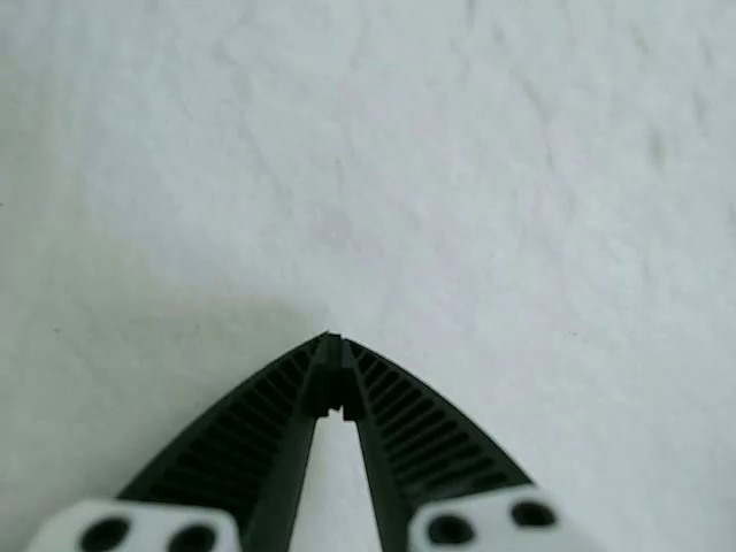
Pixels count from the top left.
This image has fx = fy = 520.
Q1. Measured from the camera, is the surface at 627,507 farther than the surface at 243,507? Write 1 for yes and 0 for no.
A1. 1

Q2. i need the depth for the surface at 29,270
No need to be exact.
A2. 13 cm

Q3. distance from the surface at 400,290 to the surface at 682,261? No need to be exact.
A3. 7 cm

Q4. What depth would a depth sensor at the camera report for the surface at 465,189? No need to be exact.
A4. 14 cm

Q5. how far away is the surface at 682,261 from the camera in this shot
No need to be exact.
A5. 14 cm

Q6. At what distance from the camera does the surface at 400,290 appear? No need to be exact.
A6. 13 cm

